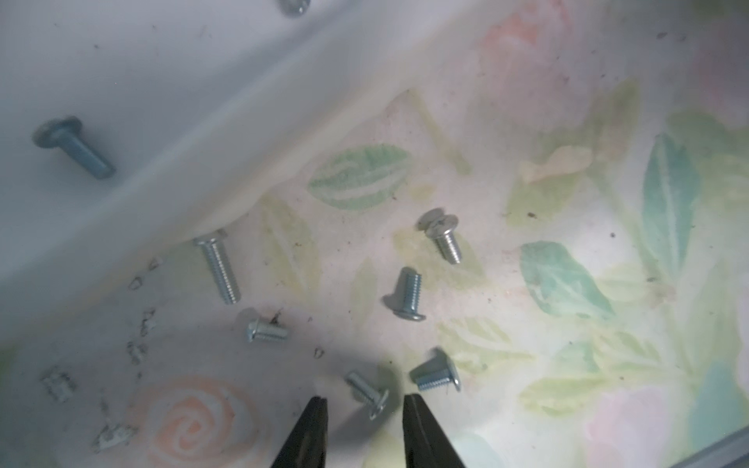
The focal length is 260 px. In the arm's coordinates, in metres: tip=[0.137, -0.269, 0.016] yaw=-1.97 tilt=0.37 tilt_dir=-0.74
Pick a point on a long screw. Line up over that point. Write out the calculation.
Long screw: at (375, 397)
Where the gripper would land: (364, 387)
Error right in the image ~ 0.005 m
Error up in the image ~ -0.003 m
Image right, in the arm's axes = (cos(yaw), sin(yaw)) = (cos(-1.97), sin(-1.97)) = (-0.389, -0.921)
Image up, in the arm's axes = (-sin(yaw), cos(yaw)) = (0.921, -0.389)
Move = error right * image right + error up * image up = 0.005 * (-0.389, -0.921) + (-0.003) * (0.921, -0.389) = (-0.005, -0.003) m
New position = tip + move = (0.137, -0.269) + (-0.005, -0.003) = (0.132, -0.272) m
Length of the move = sqrt((-0.005)**2 + (-0.003)**2) = 0.006 m
Lined up before the move (within 0.02 m)? 0.006 < 0.02, so yes
